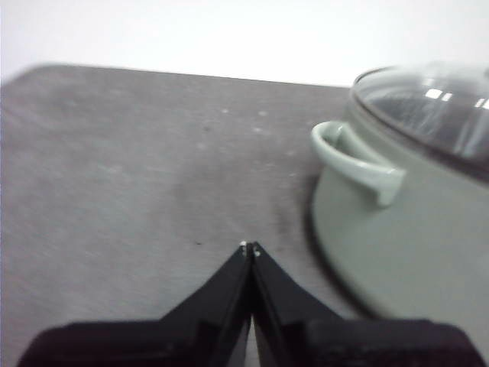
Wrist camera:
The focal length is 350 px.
Which is nearer the gripper: the lid, or the pot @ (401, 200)? the pot
